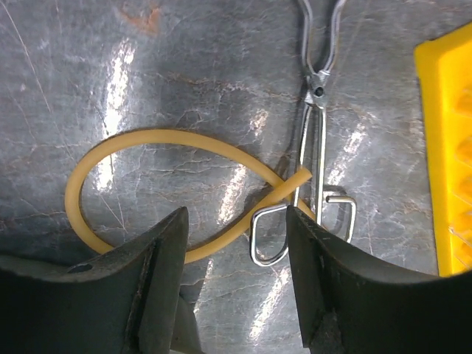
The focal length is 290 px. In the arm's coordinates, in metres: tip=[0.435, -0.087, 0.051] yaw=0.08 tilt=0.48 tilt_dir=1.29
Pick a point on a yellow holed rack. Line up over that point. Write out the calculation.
Yellow holed rack: at (443, 59)
Where the gripper would land: (227, 184)
Gap right in the image ≈ 0.115 m
Gap up in the image ≈ 0.072 m
Image right, in the arm's axes = (cos(yaw), sin(yaw)) = (cos(0.08), sin(0.08)) = (0.997, 0.080)
Image up, in the arm's axes = (-sin(yaw), cos(yaw)) = (-0.080, 0.997)
Move = gap right × image right + gap up × image up = 0.115 × (0.997, 0.080) + 0.072 × (-0.080, 0.997) = (0.109, 0.081) m
Goal = tip + move = (0.435, -0.087) + (0.109, 0.081) = (0.544, -0.006) m
Length of the move = √(0.109² + 0.081²) = 0.136 m
Already lined up (within 0.02 m)? 0.136 ≥ 0.02, so no
